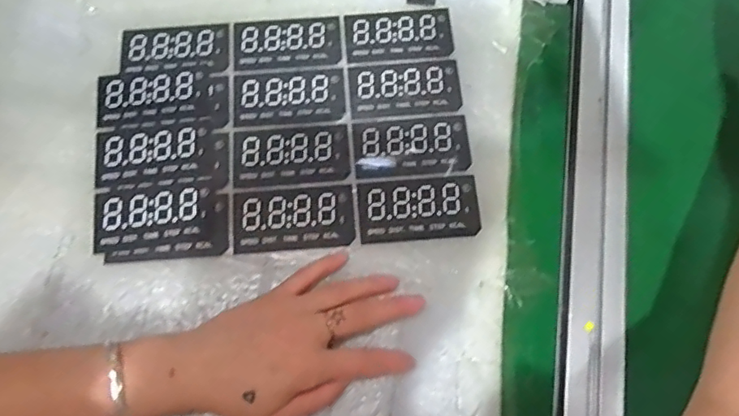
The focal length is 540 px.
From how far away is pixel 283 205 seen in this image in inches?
16.33

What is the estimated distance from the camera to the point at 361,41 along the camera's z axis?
0.463m

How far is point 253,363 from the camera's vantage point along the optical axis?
346 millimetres

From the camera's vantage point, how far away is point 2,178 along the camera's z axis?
0.427 meters

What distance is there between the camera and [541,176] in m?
0.432

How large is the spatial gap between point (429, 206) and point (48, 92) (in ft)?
1.076

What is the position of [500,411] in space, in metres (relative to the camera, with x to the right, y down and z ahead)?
(0.090, 0.140, 0.371)

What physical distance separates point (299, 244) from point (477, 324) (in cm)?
14.4

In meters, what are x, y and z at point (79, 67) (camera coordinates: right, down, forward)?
(-0.242, -0.117, 0.450)

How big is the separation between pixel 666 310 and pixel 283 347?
27.8cm

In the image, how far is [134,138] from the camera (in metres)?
0.433

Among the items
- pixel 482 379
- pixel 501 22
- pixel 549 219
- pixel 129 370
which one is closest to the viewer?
pixel 129 370

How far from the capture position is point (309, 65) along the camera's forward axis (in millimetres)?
458

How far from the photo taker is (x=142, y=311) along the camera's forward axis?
0.391 metres

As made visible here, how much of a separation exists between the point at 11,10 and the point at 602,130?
525 mm

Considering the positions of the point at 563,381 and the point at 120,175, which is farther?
the point at 120,175

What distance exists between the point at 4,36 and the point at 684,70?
0.589 m

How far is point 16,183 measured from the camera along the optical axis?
0.425m

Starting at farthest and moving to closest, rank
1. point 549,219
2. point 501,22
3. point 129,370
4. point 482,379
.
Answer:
1. point 501,22
2. point 549,219
3. point 482,379
4. point 129,370

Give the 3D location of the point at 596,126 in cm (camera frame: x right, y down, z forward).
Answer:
(18.8, -6.8, 44.8)

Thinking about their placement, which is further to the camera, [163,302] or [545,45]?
[545,45]

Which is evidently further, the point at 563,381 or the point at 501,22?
the point at 501,22

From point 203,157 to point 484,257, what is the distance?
233mm
